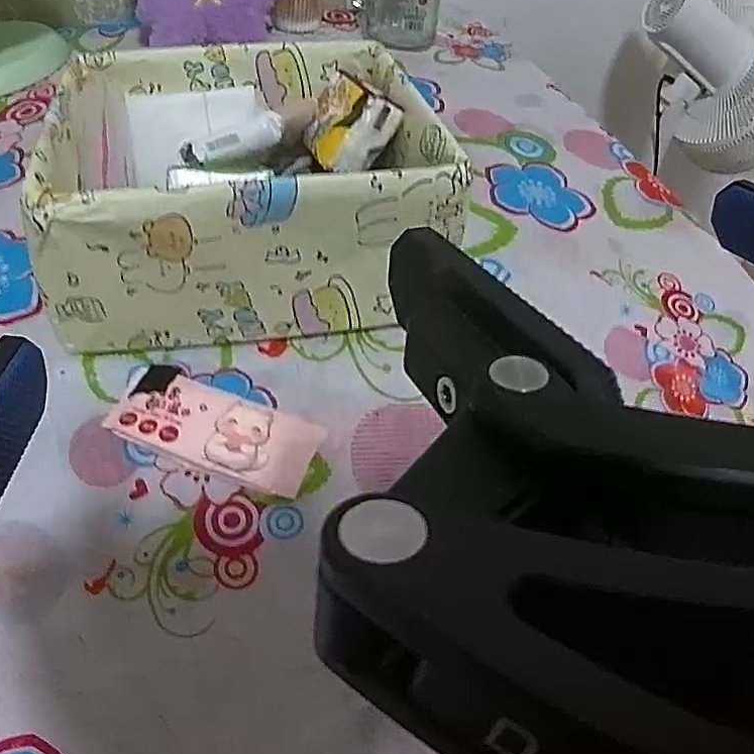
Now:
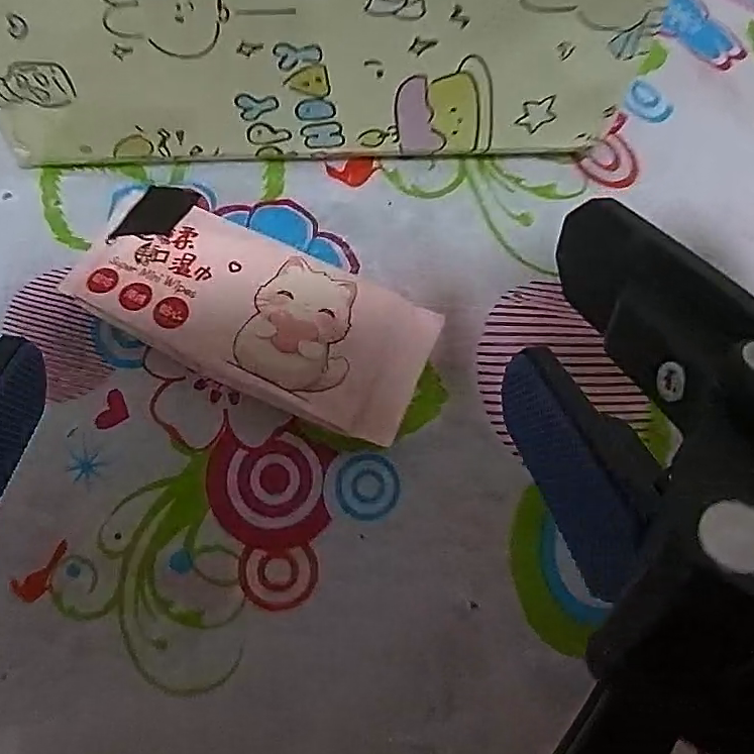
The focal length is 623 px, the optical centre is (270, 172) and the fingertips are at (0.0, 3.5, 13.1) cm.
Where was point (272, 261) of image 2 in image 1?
[225, 403]
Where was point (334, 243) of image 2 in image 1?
[262, 391]
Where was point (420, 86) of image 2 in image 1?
[306, 296]
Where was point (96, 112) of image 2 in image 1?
[117, 324]
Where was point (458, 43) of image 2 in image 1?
[324, 271]
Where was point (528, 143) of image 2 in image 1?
[386, 320]
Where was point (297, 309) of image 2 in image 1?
[239, 428]
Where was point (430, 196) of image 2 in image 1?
[323, 359]
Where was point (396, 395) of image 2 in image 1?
[297, 471]
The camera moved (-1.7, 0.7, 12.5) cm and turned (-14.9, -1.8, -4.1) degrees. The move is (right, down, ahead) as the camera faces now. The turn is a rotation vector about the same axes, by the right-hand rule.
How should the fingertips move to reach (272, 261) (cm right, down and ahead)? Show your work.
In image 1: (225, 403)
Lens distortion: too large to triangulate
Depth ~ 15.9 cm
Right of the camera = (x - centre x) * depth / focal length = (272 - 270) * 15.9 / 623 = 0.1 cm
Down from the camera = (y - centre y) * depth / focal length = (261 - 172) * 15.9 / 623 = 2.3 cm
From the fingertips = (right, down, depth) - fingertips = (0.1, 2.3, 15.9) - (0.0, 3.5, 13.1) = (0.1, -1.2, 2.8) cm
Would the fingertips close on that exact spot? no
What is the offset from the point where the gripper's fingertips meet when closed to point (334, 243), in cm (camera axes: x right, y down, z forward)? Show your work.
In image 1: (262, 391)
Lens distortion: small
With the camera's turn undone = (262, 391) rotated by (14.9, 1.8, 4.1) degrees = (272, 220)
Shift in x = 272 - 334 = -62 px
Pixels from centre = 272 - 270 = 2 px
Depth = (focal length * move right - pixels from centre * move ahead) / shift = (623 * (-1.7) - 2 * 12.5) / (-62) = (-1059.1 - 25) / (-62) = -1084.1 / (-62) = 17.5 cm
Right of the camera = (x - centre x) * depth / focal length = (334 - 270) * 17.5 / 623 = 1.8 cm
Down from the camera = (y - centre y) * depth / focal length = (243 - 172) * 17.5 / 623 = 2.0 cm
From the fingertips = (right, down, depth) - fingertips = (1.8, 2.0, 17.5) - (0.0, 3.5, 13.1) = (1.8, -1.5, 4.4) cm
Would the fingertips close on that exact spot? no
